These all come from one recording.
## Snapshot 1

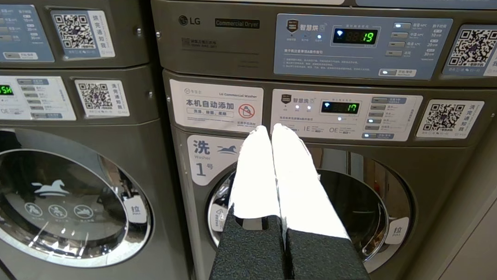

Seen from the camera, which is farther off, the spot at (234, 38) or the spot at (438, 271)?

the spot at (438, 271)

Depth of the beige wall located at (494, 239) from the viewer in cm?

80.5 cm

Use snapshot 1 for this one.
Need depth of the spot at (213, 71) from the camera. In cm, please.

56.8 cm

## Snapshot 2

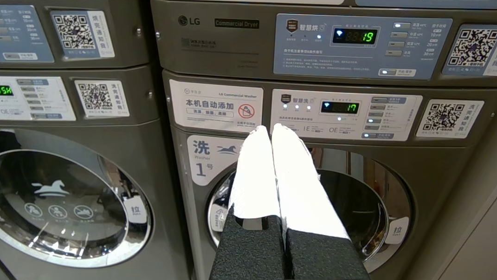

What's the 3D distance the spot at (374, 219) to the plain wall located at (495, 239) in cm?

34.3 cm

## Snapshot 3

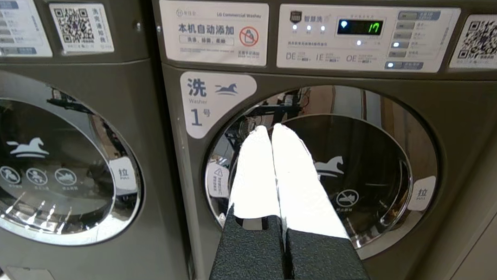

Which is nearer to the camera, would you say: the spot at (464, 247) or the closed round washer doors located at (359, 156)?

the closed round washer doors located at (359, 156)

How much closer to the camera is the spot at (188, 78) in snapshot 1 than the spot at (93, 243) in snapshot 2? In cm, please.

35.1 cm

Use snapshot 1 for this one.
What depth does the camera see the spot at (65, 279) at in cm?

105.0 cm

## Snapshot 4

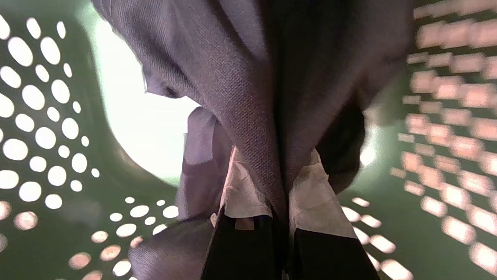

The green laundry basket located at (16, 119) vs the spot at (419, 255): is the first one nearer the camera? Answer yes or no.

no

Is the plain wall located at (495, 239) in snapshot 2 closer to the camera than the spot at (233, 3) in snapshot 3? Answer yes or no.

no

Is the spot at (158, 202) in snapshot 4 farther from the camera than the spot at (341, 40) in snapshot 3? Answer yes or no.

no

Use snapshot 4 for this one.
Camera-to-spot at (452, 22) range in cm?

17.6 cm

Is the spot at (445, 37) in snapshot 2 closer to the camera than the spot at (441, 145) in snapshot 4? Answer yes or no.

no

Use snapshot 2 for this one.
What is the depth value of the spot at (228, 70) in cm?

56.0 cm

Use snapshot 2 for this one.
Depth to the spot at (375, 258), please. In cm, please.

86.6 cm

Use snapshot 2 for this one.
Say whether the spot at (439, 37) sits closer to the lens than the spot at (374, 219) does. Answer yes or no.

yes

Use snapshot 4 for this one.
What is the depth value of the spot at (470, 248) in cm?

18.1 cm

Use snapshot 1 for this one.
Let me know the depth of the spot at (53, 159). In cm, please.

74.8 cm

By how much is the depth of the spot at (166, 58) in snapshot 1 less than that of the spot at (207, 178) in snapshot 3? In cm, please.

13.1 cm

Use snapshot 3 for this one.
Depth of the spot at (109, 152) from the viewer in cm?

71.2 cm

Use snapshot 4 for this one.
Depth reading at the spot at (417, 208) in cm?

23.3 cm

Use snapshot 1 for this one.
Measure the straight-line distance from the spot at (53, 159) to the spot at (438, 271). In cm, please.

114.0 cm

